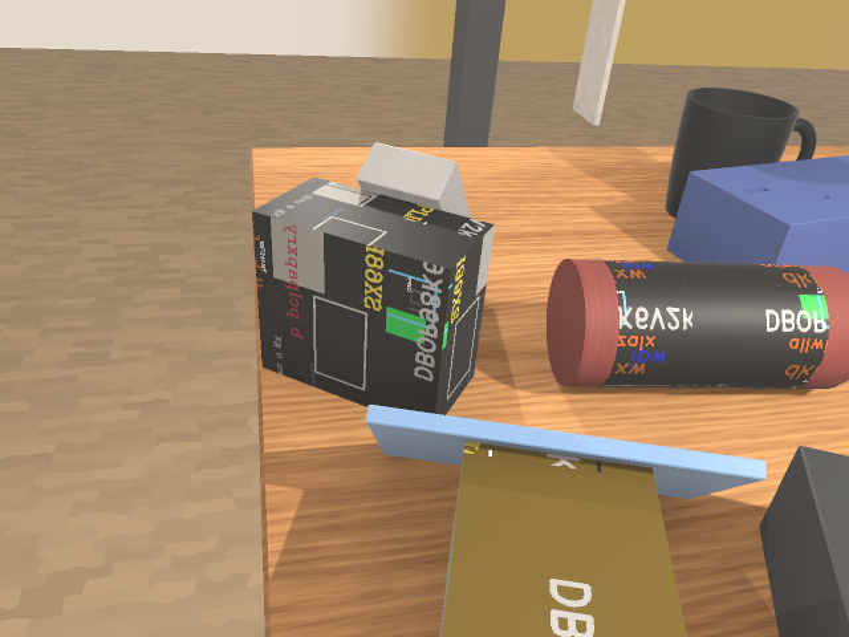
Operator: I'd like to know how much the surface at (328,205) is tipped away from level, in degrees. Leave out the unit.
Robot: 0
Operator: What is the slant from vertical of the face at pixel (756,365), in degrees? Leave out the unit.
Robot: 3
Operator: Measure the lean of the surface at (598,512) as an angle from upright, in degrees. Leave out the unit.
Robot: 90
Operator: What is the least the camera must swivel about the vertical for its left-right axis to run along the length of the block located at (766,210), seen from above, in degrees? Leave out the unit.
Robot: 23
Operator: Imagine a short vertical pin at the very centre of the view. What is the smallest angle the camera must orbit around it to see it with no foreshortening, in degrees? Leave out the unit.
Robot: 33
